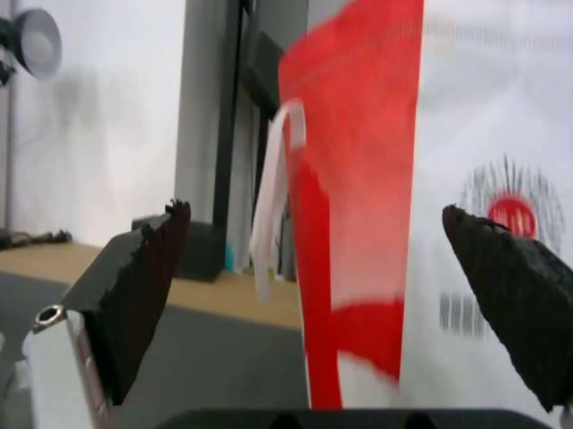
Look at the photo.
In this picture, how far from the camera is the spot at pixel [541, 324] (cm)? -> Approx. 7.8cm.
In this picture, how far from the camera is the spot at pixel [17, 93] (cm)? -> Approx. 92.3cm.
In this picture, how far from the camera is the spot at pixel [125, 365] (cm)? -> Approx. 8.4cm.
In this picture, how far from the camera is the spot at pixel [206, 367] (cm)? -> Approx. 44.1cm.
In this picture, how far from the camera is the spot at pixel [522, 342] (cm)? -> Approx. 8.4cm.
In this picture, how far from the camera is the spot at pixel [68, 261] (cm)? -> Approx. 75.3cm.
